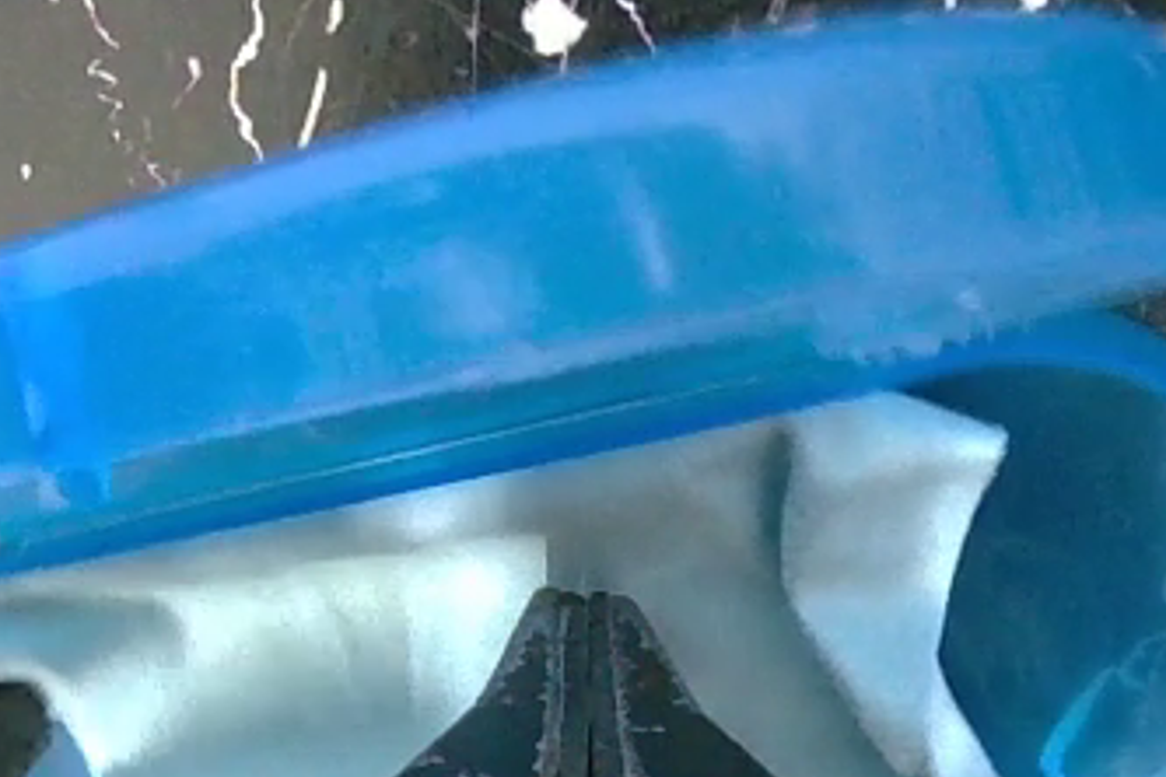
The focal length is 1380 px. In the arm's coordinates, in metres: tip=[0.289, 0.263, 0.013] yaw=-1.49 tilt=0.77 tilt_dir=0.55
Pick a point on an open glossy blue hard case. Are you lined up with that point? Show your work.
Open glossy blue hard case: pixel (519, 274)
Spot straight below the gripper: (608, 622)
Error right in the image ≈ 0.021 m (measured in the arm's xy plane; from this camera angle, the point appears left of the landing spot)
Error up in the image ≈ 0.042 m
Image right, in the arm's axes = (cos(yaw), sin(yaw)) = (cos(-1.49), sin(-1.49)) = (0.081, -0.997)
Image up, in the arm's axes = (-sin(yaw), cos(yaw)) = (0.997, 0.081)
Move = error right * image right + error up * image up = 0.021 * (0.081, -0.997) + 0.042 * (0.997, 0.081) = (0.044, -0.018) m
Target = tip + move = (0.289, 0.263) + (0.044, -0.018) = (0.333, 0.245) m
Length of the move = sqrt(0.044^2 + (-0.018)^2) = 0.048 m
Lined up (within 0.02 m)? 0.048 >= 0.02, so no
